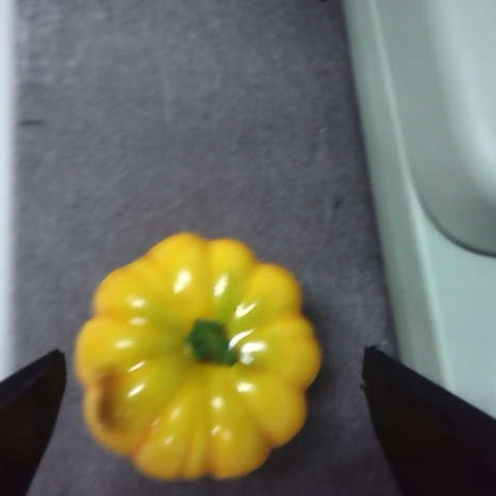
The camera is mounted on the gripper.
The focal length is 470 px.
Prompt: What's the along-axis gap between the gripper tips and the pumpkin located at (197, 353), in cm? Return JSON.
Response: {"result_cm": 1.8}

